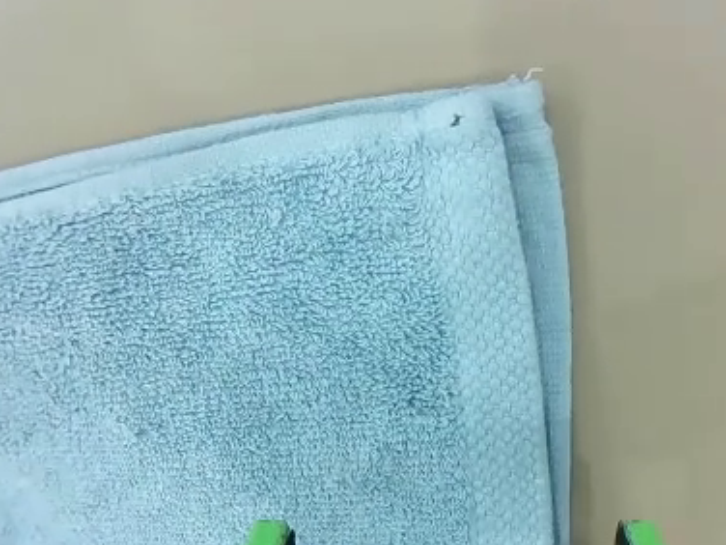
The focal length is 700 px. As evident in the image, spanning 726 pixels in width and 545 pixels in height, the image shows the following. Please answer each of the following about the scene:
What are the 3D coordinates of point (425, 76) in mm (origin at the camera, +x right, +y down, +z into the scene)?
(13, -42, 147)

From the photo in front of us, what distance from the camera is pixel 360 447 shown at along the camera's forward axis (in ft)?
0.514

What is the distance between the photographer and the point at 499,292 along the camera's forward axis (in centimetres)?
14.4

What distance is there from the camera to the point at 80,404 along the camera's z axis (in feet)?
0.561

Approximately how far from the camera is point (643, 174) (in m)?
0.139

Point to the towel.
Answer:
(207, 433)

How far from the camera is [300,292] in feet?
0.508

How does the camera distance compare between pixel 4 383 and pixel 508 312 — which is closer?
pixel 508 312

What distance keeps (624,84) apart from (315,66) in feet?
0.219

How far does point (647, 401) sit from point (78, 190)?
0.472ft

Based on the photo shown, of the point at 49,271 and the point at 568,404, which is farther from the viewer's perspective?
the point at 49,271

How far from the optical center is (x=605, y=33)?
0.452 ft

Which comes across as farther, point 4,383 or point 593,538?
point 4,383

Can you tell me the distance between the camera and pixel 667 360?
5.60 inches

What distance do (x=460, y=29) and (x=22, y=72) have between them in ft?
0.372

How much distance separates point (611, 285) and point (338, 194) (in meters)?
0.061

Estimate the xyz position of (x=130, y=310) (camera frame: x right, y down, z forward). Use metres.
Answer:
(-0.057, 0.008, 0.164)

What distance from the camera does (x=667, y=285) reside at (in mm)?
141
